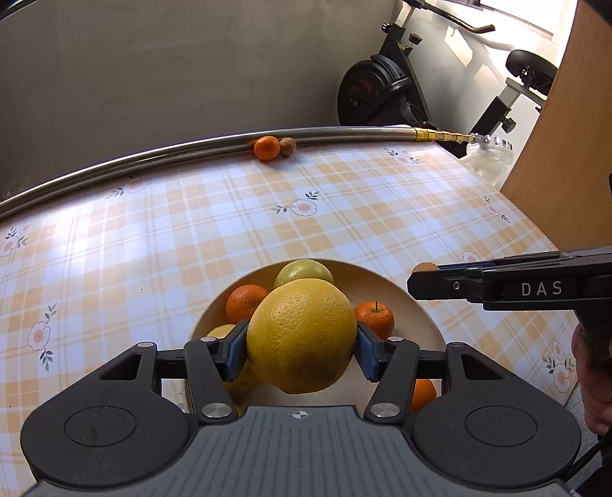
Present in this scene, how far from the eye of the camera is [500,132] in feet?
2.337

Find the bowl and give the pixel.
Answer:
(416, 306)

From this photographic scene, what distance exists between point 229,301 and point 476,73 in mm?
1343

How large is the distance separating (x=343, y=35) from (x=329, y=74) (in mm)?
243

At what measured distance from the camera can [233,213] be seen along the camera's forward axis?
12.29 inches

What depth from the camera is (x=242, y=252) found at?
0.278 metres

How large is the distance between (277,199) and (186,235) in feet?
0.386

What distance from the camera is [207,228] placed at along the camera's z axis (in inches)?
11.51

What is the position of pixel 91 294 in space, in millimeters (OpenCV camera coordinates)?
(-199, 34, 218)

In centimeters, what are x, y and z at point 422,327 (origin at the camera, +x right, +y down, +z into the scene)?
(10.1, 5.7, 22.0)

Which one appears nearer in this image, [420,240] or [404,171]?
[420,240]

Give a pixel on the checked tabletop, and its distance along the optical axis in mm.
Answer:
[229,213], 311 mm

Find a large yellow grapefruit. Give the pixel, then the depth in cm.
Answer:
(301,337), 10.7 cm

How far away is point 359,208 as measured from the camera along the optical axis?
34.5 cm

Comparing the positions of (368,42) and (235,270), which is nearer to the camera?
(235,270)

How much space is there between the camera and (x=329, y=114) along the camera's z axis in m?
1.508

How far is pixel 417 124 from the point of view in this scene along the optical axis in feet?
2.533

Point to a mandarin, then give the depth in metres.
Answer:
[267, 147], 0.379 metres

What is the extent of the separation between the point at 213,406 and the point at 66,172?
156.8 centimetres

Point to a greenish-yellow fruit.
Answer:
[303, 272]

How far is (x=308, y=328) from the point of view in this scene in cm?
10.8

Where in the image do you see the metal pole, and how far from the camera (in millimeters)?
(152, 154), 344 millimeters

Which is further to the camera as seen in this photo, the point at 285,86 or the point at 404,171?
the point at 285,86
